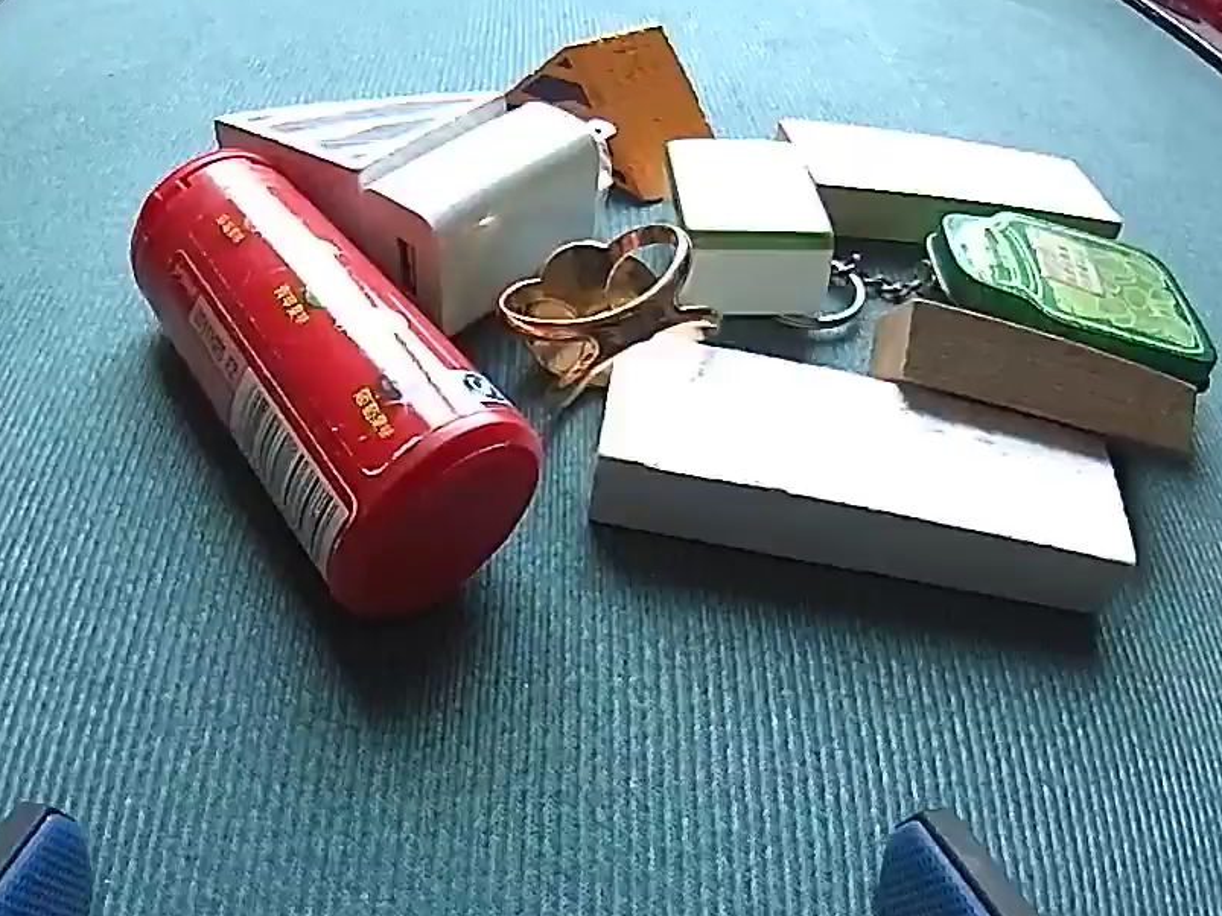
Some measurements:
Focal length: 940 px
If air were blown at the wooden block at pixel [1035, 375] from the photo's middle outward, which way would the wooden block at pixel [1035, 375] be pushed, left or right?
right
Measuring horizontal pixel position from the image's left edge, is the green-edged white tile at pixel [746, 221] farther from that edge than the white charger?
yes
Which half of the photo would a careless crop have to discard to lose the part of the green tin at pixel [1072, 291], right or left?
right
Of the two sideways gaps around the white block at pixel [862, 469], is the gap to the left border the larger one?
yes
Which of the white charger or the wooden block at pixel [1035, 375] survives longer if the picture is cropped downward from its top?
the wooden block
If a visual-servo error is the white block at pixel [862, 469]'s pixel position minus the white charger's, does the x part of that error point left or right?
right
